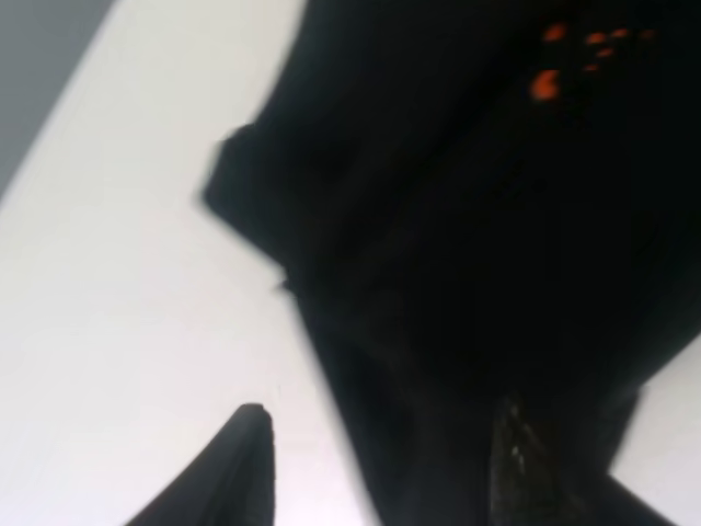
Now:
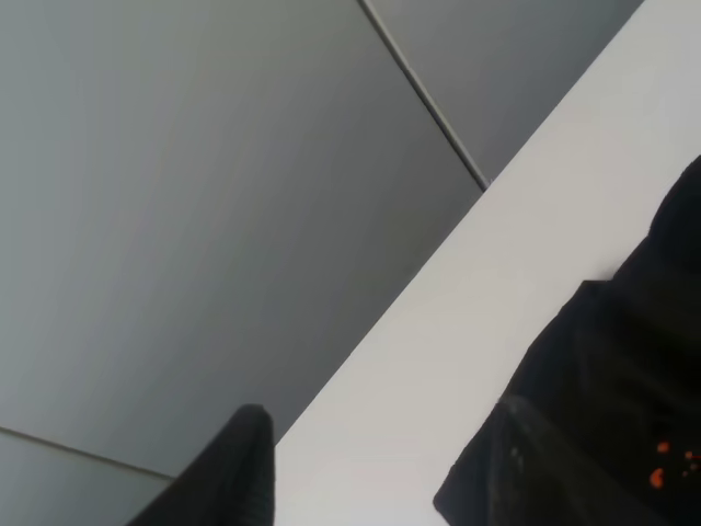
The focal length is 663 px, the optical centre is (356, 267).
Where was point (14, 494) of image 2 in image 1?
out of view
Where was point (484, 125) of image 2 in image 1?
out of view
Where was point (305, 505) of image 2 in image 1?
[50, 314]
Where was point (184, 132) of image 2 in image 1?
out of view
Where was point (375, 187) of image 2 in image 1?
out of view
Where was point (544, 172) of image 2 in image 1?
out of view
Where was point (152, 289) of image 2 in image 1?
out of view
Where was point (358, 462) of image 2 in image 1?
[123, 242]
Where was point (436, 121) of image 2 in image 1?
out of view
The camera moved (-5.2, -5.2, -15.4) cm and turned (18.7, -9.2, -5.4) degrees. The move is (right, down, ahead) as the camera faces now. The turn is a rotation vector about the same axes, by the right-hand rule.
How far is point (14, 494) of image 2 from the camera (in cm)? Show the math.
Match in image 1: out of view, so can't triangulate
Estimated depth ≈ 49.6 cm
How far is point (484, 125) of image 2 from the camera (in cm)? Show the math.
Match in image 1: out of view, so can't triangulate
Estimated depth ≈ 58.8 cm
